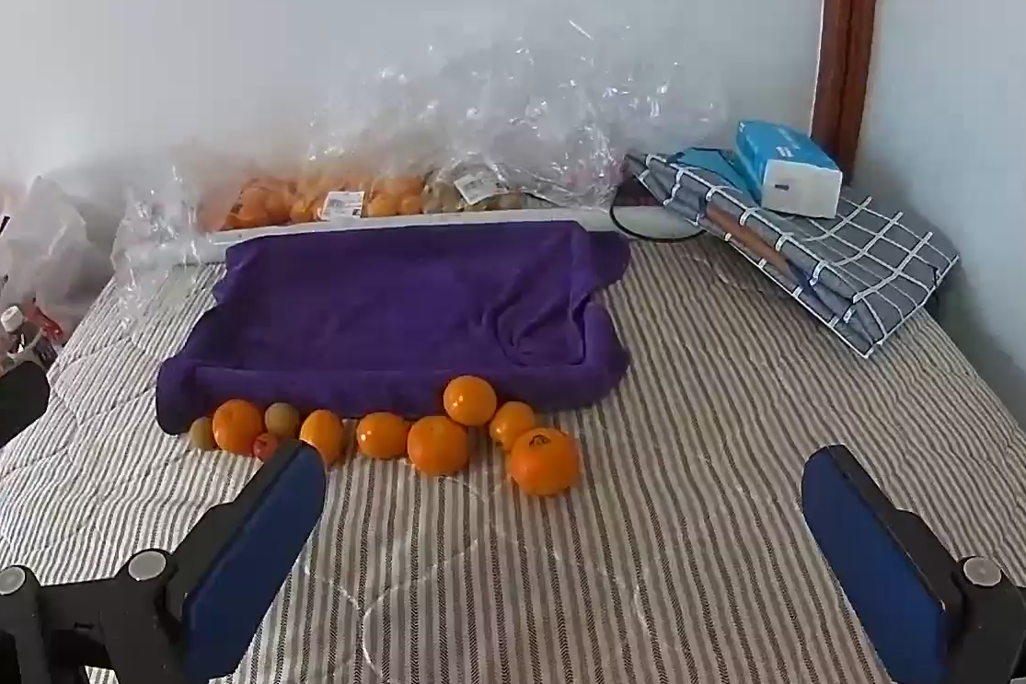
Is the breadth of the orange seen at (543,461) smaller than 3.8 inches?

yep

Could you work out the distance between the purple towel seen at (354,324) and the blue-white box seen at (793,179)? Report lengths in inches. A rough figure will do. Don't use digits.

seventeen inches

